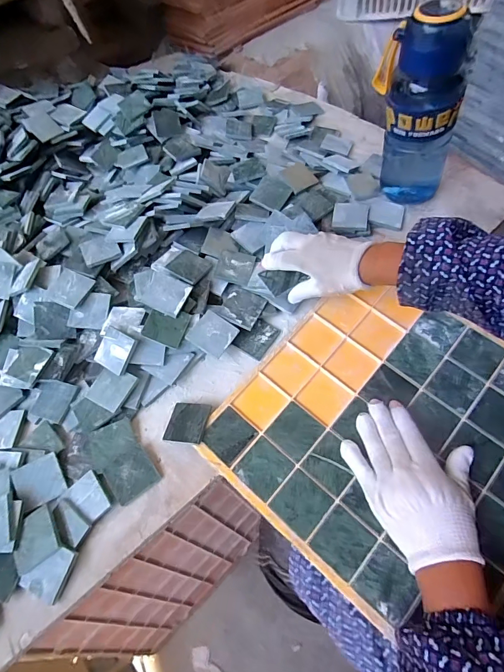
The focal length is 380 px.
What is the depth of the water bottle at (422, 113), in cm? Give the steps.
Edges: (445, 0), (388, 199)
True span ~ 26.6 cm
Span in pixels = sqrt((445 - 388)**2 + (199 - 0)**2) = 207 px
Distance = focal length * true span / span in pixels = 380 * 26.6 / 207 = 48.8 cm
